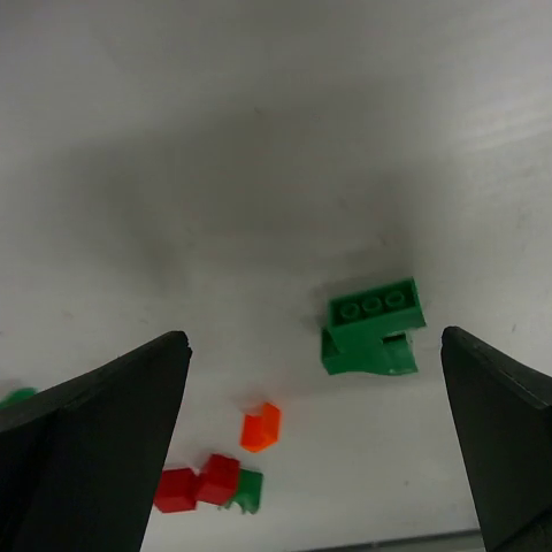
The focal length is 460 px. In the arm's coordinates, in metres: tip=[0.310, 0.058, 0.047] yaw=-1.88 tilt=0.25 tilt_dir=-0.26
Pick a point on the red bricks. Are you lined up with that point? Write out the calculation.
Red bricks: pixel (201, 480)
Going straight down, the gripper lands at: (316, 300)
Gap right in the image ≈ -0.062 m
Gap up in the image ≈ -0.115 m
Image right, in the arm's axes = (cos(yaw), sin(yaw)) = (cos(-1.88), sin(-1.88)) = (-0.304, -0.953)
Image up, in the arm's axes = (-sin(yaw), cos(yaw)) = (0.953, -0.304)
Move = gap right × image right + gap up × image up = -0.062 × (-0.304, -0.953) + (-0.115) × (0.953, -0.304) = (-0.091, 0.094) m
New position = tip + move = (0.310, 0.058) + (-0.091, 0.094) = (0.219, 0.152) m
Length of the move = √((-0.091)² + 0.094²) = 0.131 m
Lined up (within 0.02 m)? 0.131 ≥ 0.02, so no
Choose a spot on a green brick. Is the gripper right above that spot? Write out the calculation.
Green brick: pixel (375, 328)
Going straight down, the gripper lands at: (316, 300)
Gap right in the image ≈ 0.020 m
Gap up in the image ≈ -0.001 m
Image right, in the arm's axes = (cos(yaw), sin(yaw)) = (cos(-1.88), sin(-1.88)) = (-0.304, -0.953)
Image up, in the arm's axes = (-sin(yaw), cos(yaw)) = (0.953, -0.304)
Move = gap right × image right + gap up × image up = 0.020 × (-0.304, -0.953) + (-0.001) × (0.953, -0.304) = (-0.007, -0.019) m
New position = tip + move = (0.310, 0.058) + (-0.007, -0.019) = (0.303, 0.039) m
Length of the move = √((-0.007)² + (-0.019)²) = 0.02025 m
Lined up (within 0.02 m)? 0.02025 ≥ 0.02, so no
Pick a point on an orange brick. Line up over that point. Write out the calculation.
Orange brick: pixel (259, 426)
Going straight down, the gripper lands at: (316, 300)
Gap right in the image ≈ -0.028 m
Gap up in the image ≈ -0.070 m
Image right, in the arm's axes = (cos(yaw), sin(yaw)) = (cos(-1.88), sin(-1.88)) = (-0.304, -0.953)
Image up, in the arm's axes = (-sin(yaw), cos(yaw)) = (0.953, -0.304)
Move = gap right × image right + gap up × image up = -0.028 × (-0.304, -0.953) + (-0.070) × (0.953, -0.304) = (-0.058, 0.048) m
New position = tip + move = (0.310, 0.058) + (-0.058, 0.048) = (0.252, 0.106) m
Length of the move = √((-0.058)² + 0.048²) = 0.075 m
Lined up before moving (within 0.02 m)? 0.075 ≥ 0.02, so no
